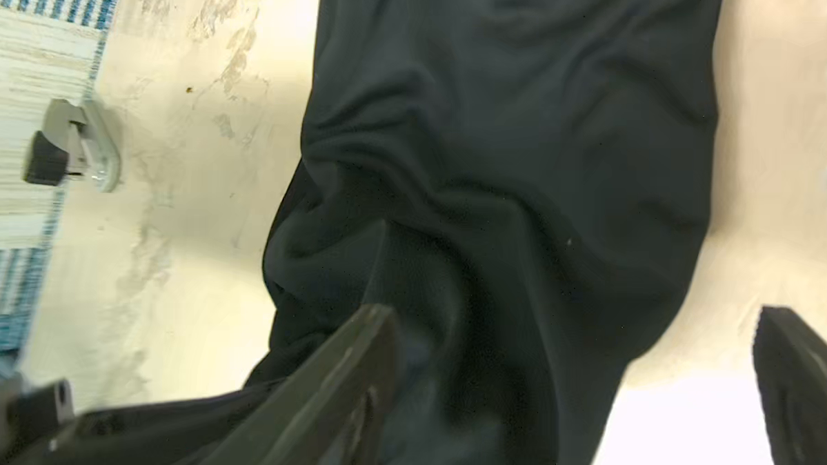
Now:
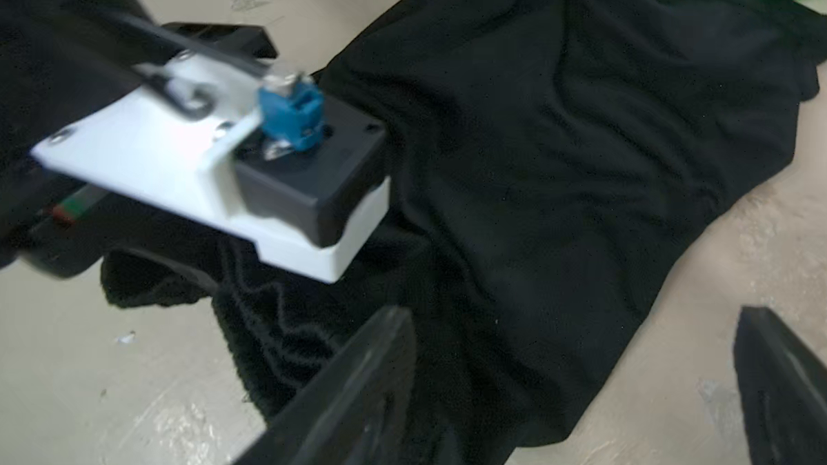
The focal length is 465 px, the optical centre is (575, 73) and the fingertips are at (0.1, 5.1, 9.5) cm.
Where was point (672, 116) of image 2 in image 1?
out of view
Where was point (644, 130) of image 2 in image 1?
out of view
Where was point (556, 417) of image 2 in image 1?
[655, 302]
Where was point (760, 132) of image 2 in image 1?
out of view
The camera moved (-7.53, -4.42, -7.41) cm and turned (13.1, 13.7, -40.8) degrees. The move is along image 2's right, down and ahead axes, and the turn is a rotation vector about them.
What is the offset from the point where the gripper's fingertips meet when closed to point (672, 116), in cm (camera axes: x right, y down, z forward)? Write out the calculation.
Same point in image 1: out of view, so can't triangulate
Depth by eye ≈ 32.7 cm
Right of the camera ≈ 6.8 cm
Down from the camera ≈ 2.8 cm
From the fingertips = (right, down, depth) - fingertips = (6.8, 2.8, 32.7) - (0.1, 5.1, 9.5) = (6.7, -2.3, 23.2) cm
Is that point where the fingertips would close? no
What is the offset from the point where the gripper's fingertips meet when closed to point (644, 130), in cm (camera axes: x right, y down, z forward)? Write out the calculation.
Same point in image 1: out of view, so can't triangulate
Depth by eye ≈ 32.7 cm
Right of the camera ≈ 4.8 cm
Down from the camera ≈ 3.7 cm
From the fingertips = (right, down, depth) - fingertips = (4.8, 3.7, 32.7) - (0.1, 5.1, 9.5) = (4.7, -1.4, 23.2) cm
Is that point where the fingertips would close? no
